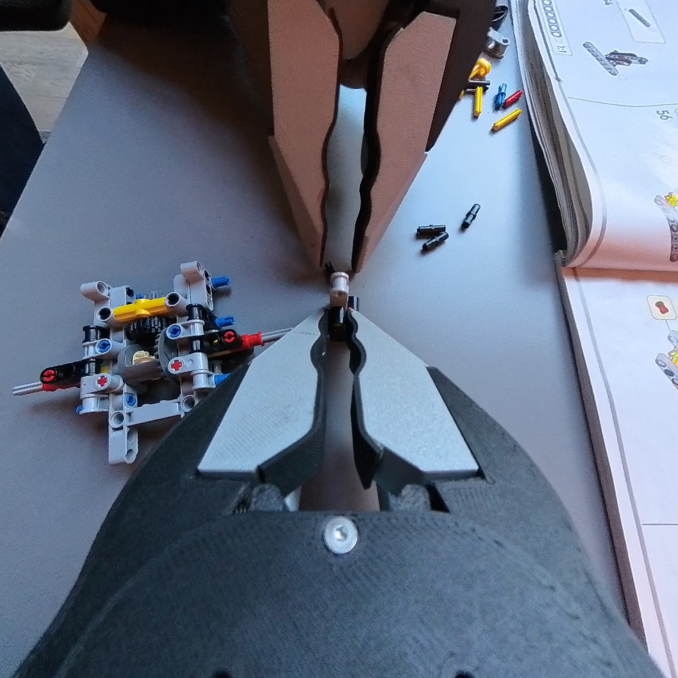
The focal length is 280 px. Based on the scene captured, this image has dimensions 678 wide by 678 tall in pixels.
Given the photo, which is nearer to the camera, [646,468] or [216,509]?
[216,509]

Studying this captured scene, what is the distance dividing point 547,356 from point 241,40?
192 mm

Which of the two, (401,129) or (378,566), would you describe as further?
(401,129)

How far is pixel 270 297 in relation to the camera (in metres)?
0.16

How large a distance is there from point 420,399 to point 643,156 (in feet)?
0.69

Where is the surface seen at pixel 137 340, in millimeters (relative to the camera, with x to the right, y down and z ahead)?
(-99, 1, 139)

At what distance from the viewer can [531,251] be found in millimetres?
170

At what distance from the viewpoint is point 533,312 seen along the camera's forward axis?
0.525 ft

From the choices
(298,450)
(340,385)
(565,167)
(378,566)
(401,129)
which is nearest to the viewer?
(378,566)

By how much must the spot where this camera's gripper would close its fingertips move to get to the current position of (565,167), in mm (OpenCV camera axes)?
(134, -88, 15)

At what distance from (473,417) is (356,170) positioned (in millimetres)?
171

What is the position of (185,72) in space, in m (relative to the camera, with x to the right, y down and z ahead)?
(-0.112, -0.194, 0.207)

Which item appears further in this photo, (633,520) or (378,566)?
(633,520)

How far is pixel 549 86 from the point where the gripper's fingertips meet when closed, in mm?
208

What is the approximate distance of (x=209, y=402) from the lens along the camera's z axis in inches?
3.19

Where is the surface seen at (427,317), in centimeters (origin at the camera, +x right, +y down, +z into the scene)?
(4.9, -1.2, 15.9)

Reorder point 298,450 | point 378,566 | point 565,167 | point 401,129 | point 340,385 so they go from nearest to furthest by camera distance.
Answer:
point 378,566, point 298,450, point 401,129, point 340,385, point 565,167

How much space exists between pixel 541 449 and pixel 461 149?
18.9 centimetres

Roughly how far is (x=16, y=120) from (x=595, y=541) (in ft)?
1.39

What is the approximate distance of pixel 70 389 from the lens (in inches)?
5.78

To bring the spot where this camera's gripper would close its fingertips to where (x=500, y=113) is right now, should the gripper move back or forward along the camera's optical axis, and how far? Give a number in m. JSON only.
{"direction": "forward", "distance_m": 0.046}

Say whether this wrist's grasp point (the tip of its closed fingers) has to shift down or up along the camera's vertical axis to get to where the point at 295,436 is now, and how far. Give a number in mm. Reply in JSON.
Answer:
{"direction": "down", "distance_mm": 38}

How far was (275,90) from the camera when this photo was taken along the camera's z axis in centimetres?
10.6

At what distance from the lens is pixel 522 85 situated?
8.11 inches

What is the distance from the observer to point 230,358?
146mm

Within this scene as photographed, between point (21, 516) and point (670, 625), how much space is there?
288 millimetres

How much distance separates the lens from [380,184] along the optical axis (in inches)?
5.09
